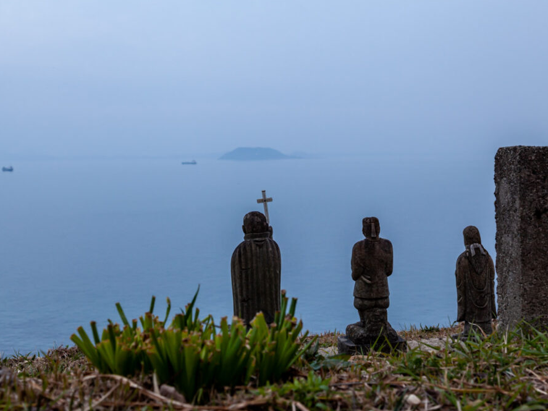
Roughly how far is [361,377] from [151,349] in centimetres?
113

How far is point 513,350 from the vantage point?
3.67 m

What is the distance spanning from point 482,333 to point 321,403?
74.7 inches

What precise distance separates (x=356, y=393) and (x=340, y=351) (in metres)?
5.81

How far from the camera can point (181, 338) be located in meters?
3.09

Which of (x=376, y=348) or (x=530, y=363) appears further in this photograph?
(x=376, y=348)

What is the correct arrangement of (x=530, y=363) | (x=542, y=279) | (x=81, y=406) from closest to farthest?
1. (x=81, y=406)
2. (x=530, y=363)
3. (x=542, y=279)

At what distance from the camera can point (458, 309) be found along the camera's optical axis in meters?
8.77

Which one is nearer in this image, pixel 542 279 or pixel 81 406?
pixel 81 406

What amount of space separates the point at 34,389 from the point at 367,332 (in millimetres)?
6042

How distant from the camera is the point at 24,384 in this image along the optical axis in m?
3.01

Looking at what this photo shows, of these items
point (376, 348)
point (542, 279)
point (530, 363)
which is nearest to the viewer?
point (530, 363)

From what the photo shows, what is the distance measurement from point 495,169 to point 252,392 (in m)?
4.70

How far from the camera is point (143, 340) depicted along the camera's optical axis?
3297mm

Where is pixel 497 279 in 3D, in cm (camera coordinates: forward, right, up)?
(684, 243, -80)

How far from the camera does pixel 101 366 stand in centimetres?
325

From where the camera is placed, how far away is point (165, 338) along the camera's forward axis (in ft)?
10.1

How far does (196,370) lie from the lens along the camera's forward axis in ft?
10.0

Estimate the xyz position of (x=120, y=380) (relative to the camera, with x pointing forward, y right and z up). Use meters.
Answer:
(3.05, -0.74, -0.84)

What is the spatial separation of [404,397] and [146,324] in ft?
4.58

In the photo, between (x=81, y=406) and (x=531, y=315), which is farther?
(x=531, y=315)

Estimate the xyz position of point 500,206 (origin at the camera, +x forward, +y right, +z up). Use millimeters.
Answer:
(6643, 2397, -7)

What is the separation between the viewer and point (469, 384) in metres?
3.19
